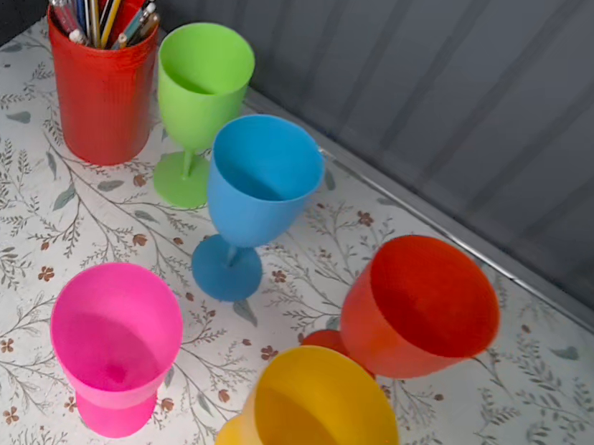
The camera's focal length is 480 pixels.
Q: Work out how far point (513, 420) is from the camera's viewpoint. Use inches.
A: 20.7
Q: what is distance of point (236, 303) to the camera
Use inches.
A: 19.5
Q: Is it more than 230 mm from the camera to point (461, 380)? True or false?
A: True
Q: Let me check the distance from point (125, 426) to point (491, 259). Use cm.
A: 43.5
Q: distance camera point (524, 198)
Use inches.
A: 23.8
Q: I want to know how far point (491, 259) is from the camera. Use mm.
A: 624
